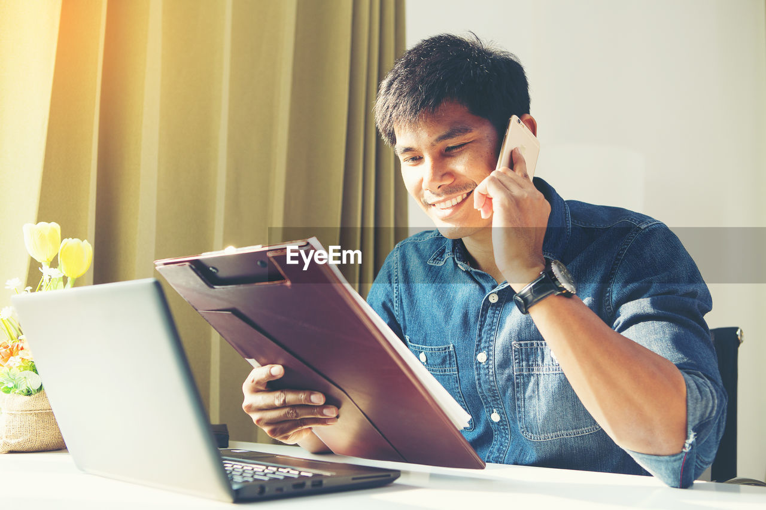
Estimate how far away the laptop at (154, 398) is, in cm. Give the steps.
Edge pixels: (13, 298), (399, 475)
True size: about 39.9 cm
Size in pixels = sqrt((399 - 13)^2 + (475 - 298)^2) = 425 px
Focal length: about 600 px
Distance from the camera = focal length * true size / size in pixels = 600 * 39.9 / 425 = 56.3 cm
